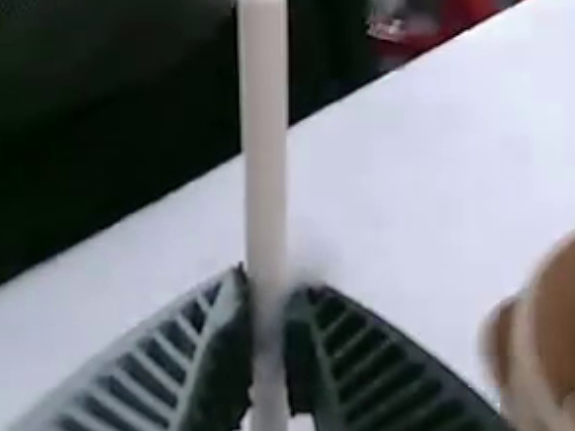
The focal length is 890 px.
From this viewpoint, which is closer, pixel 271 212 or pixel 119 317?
pixel 271 212

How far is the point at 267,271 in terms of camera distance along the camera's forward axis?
0.129 metres

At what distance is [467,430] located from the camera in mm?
99

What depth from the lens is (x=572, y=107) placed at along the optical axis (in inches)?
19.50

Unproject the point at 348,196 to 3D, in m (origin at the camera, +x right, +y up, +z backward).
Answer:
(0.035, 0.011, -0.502)

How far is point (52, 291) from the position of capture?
51.9 centimetres

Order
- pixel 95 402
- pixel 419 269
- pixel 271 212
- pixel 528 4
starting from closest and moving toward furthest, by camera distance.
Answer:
pixel 95 402 < pixel 271 212 < pixel 419 269 < pixel 528 4

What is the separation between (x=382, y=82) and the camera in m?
0.550

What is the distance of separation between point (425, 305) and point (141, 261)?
16.7 centimetres

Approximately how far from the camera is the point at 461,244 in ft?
1.516

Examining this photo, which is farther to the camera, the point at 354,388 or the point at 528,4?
the point at 528,4

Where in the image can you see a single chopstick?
(265, 115)

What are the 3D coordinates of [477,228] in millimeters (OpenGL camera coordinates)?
(99, -7, -465)

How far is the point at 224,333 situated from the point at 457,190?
1.257 ft

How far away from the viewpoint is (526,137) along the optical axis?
49.2 centimetres

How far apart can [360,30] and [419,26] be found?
2.792 feet

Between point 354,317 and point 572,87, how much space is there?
0.423m

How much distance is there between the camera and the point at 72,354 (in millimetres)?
488
